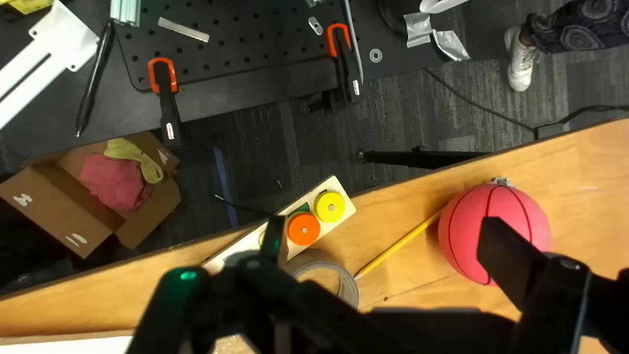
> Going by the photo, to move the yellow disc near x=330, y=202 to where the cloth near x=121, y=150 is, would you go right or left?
Left
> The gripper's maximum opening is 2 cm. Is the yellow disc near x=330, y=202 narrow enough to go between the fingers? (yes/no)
No
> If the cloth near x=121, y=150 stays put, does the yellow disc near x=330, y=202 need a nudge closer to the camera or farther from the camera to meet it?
Farther
